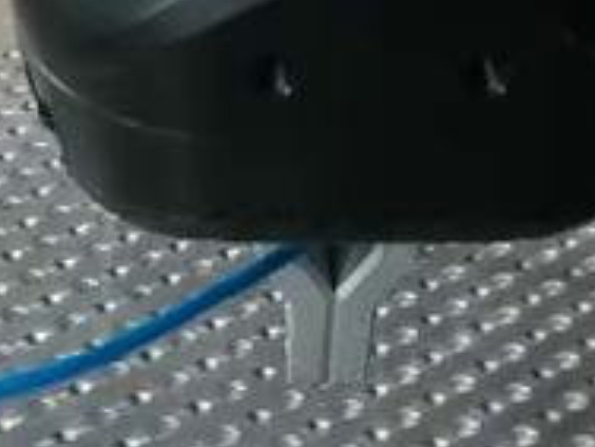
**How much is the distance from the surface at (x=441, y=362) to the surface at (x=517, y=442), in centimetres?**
Around 3.8 centimetres.

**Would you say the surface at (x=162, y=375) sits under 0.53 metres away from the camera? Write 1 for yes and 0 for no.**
1

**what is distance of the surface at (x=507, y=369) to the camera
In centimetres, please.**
Roughly 34.7 centimetres.

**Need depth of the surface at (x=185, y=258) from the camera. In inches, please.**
About 14.5 inches.

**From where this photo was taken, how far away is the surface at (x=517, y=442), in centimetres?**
Estimated at 32.5 centimetres.

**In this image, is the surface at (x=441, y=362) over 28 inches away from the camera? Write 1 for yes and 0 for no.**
0

